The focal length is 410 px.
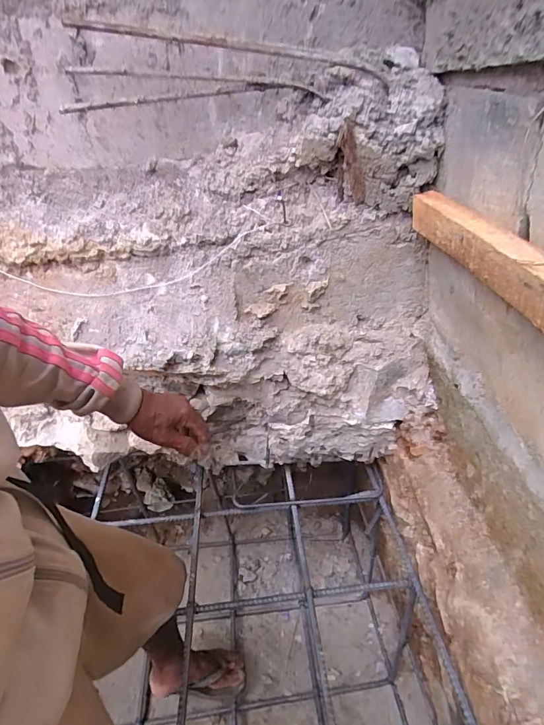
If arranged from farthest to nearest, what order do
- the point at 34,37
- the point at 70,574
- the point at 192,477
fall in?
the point at 192,477
the point at 34,37
the point at 70,574

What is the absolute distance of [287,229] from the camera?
676 millimetres

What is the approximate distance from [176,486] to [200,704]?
0.60 metres

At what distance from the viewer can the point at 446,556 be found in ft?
2.27

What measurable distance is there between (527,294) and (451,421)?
13.94 inches

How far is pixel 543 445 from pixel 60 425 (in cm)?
80.6

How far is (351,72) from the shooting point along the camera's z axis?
1.884 feet

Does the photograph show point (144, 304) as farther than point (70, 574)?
Yes

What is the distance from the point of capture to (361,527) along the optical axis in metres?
1.41

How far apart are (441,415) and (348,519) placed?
0.81 m

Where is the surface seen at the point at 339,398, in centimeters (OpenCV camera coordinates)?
(13.3, 7.1, 80.9)

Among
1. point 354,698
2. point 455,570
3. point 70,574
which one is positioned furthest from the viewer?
point 354,698

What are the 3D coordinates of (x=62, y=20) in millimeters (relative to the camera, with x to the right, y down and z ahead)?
(-283, -462, 551)

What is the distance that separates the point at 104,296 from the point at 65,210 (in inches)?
6.49

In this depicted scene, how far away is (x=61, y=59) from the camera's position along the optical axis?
0.58m

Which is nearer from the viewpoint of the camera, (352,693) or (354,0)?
(354,0)

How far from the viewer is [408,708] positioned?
1.01 m

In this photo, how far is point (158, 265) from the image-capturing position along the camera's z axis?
683 millimetres

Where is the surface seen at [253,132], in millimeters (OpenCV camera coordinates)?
(-30, -380, 674)

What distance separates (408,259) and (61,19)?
628mm

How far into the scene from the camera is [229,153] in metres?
0.68

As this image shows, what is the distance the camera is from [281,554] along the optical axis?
137.9 centimetres

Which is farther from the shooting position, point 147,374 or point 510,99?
point 147,374
